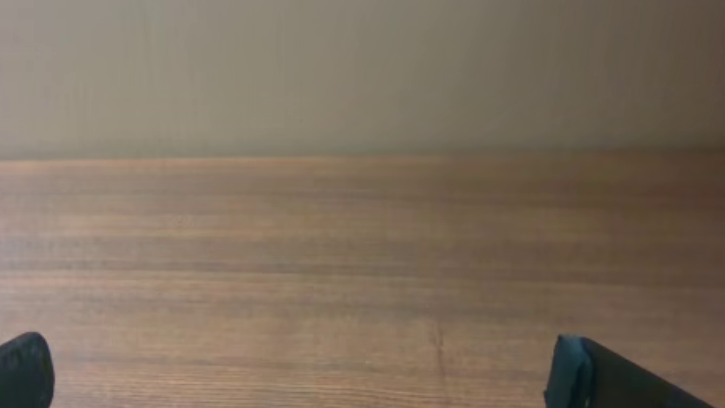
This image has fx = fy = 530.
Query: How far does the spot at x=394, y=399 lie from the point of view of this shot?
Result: 322 mm
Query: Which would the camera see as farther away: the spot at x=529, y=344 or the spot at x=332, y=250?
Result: The spot at x=332, y=250
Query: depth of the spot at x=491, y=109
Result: 614 mm
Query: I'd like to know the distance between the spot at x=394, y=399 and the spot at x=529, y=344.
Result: 103 mm
